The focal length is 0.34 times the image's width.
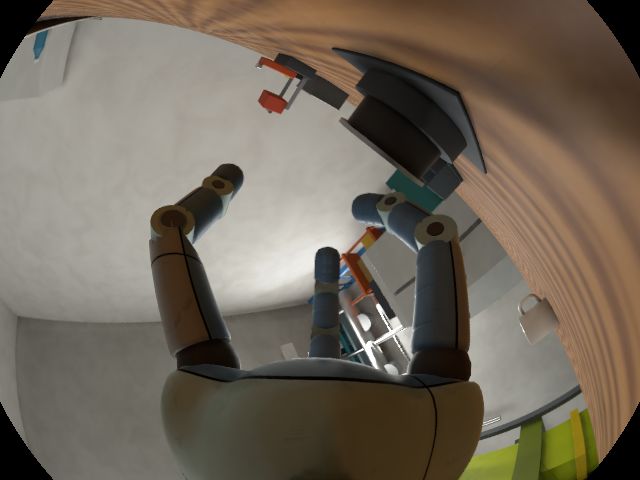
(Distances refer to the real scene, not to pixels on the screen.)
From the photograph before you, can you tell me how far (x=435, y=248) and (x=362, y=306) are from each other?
4.855 m

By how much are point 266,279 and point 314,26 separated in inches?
145.06

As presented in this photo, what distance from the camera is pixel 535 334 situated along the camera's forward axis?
0.936 ft

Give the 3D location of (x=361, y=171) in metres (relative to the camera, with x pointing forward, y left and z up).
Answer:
(2.478, -0.499, 0.823)

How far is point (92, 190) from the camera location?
1.062m

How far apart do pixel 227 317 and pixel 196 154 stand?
3.632 meters

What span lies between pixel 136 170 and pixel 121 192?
277 millimetres

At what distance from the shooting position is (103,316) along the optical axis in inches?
86.30

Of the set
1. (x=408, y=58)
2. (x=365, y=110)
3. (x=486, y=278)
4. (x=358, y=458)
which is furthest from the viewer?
(x=486, y=278)

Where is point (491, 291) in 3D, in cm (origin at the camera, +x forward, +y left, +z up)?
(237.8, -248.2, -74.5)

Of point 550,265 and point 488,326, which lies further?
point 488,326

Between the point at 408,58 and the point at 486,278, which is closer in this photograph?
the point at 408,58

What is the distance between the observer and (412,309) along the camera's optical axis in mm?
2227

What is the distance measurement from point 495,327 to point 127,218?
200.00 inches

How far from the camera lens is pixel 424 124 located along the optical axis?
96 mm

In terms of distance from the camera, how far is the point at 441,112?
0.090 metres

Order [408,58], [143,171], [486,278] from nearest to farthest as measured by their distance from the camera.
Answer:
1. [408,58]
2. [143,171]
3. [486,278]

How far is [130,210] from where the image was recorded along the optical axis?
1.438 metres

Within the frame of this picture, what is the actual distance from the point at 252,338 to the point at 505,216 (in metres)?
4.697

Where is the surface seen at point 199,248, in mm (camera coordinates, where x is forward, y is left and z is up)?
(2274, 1418, -100)

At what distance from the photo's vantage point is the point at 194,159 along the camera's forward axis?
1467 millimetres

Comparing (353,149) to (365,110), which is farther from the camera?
(353,149)

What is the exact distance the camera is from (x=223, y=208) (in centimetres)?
9.7
